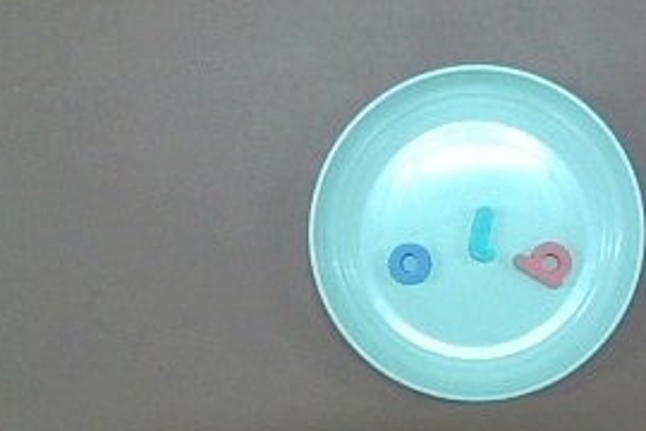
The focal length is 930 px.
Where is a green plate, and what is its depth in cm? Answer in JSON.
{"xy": [479, 221], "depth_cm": 56.5}
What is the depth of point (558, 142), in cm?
56.0
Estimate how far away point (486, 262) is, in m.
0.569
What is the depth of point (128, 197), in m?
0.570
